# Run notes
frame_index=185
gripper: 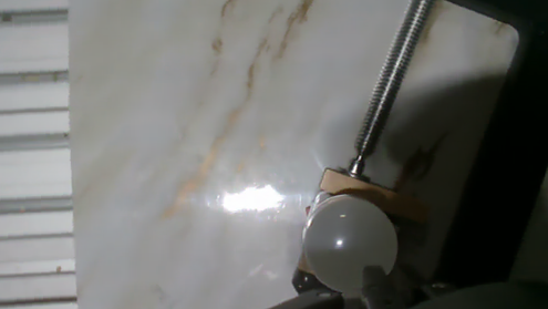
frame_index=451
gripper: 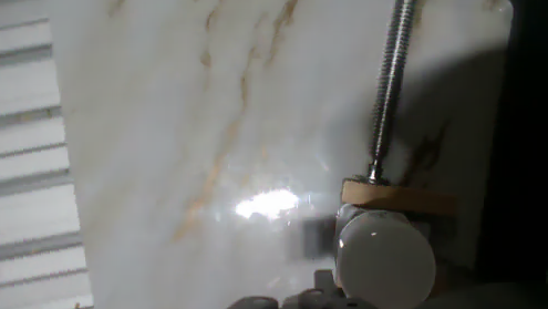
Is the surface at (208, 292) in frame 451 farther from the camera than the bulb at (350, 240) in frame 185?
yep
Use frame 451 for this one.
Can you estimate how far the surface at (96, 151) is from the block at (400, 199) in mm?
215 mm
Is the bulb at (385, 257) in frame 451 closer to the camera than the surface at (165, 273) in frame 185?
yep
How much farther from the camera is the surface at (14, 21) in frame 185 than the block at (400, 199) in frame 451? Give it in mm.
60 mm
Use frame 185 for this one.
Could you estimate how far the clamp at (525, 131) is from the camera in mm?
347 mm
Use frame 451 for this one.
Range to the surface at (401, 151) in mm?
351 mm
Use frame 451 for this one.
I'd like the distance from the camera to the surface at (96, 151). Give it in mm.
367 mm
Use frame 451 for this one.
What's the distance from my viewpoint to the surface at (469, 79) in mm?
349 mm
